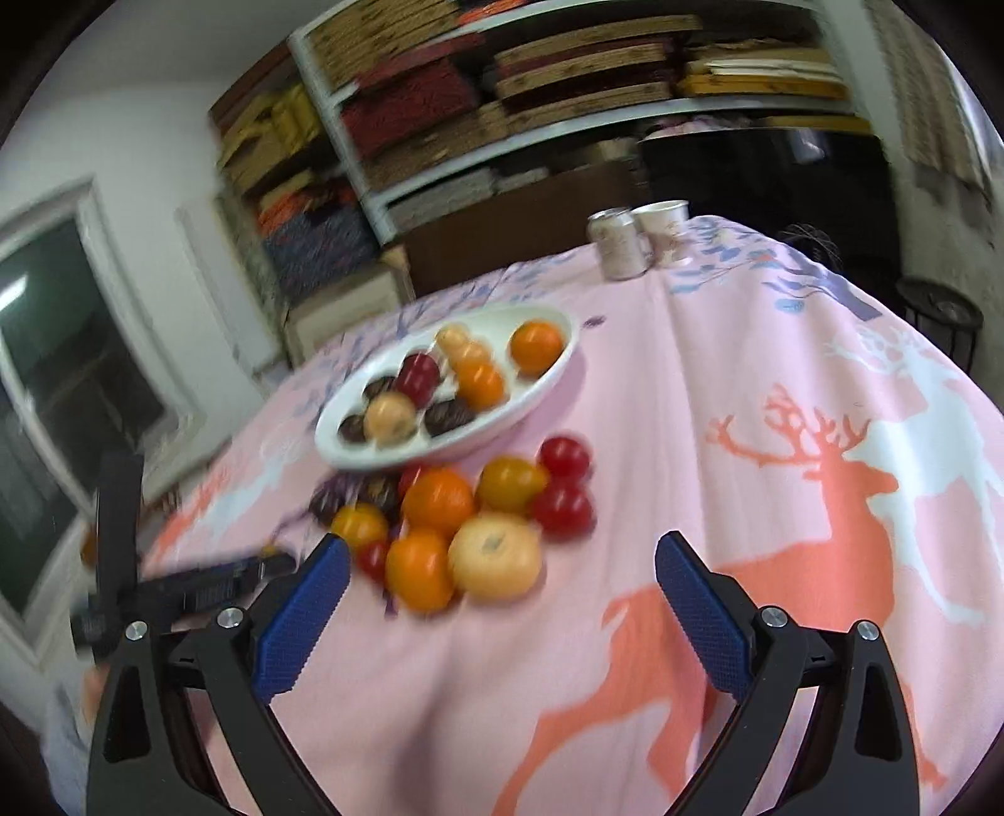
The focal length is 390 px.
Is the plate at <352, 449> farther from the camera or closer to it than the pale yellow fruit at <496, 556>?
Farther

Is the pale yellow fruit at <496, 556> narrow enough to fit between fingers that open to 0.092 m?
Yep

